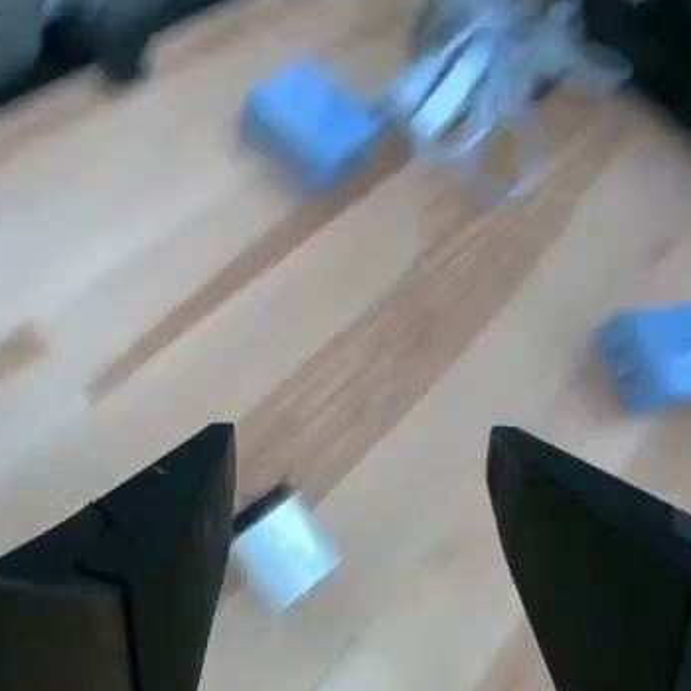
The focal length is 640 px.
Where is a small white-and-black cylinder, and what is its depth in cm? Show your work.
Pixel: (285, 549)
Opposite edges: (248, 505), (311, 589)
Size in the image = sqrt((311 - 248)^2 + (589 - 505)^2) = 105 px
Physical size: about 3.5 cm
Depth = focal length * physical size / size in the image = 640 * 3.5 / 105 = 21.3 cm
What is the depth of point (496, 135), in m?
0.370
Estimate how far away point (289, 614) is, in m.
0.233
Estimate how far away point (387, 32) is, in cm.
39.3
